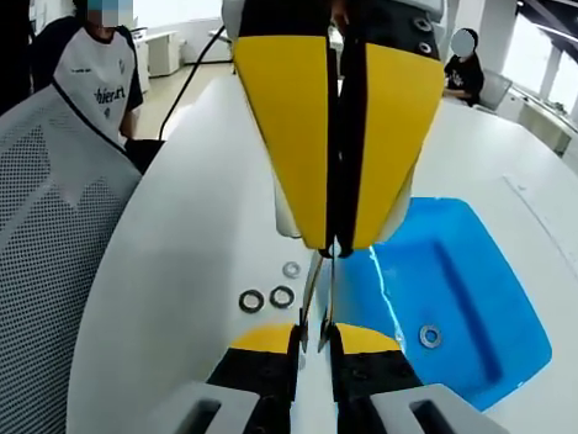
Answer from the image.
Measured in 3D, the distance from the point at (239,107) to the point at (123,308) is 0.395 m.
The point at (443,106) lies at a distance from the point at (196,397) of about 0.819 m.
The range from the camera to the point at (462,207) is 0.198 m.
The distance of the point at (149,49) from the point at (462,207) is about 4.240 m.
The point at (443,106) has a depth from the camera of 0.614 m.
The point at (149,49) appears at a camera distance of 2.851 m.
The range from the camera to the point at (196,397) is 0.053 m.
